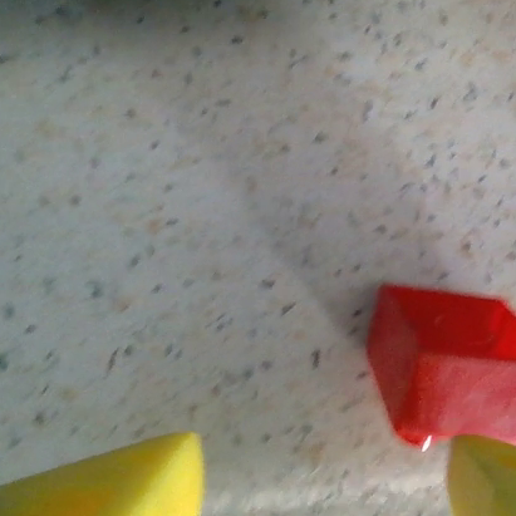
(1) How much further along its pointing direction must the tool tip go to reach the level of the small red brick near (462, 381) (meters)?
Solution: 0.007m.
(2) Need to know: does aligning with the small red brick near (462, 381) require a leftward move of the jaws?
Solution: No.
